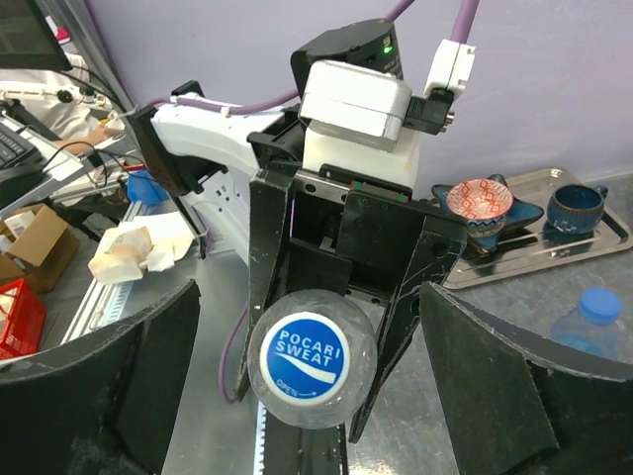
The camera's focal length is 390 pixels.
Input: With respect to the gripper's fingertips, which is farther: the bottle cap seen at (304,353) or the blue cap seen at (598,306)?
Output: The blue cap
Input: Which direction, right or left, gets the bottle cap seen at (304,353) over to the blue bottle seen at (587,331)?
Output: Right
Input: In camera depth, does carrying the bottle cap seen at (304,353) to the blue bottle take it farther from the lens or closer to the lens?
Output: Farther
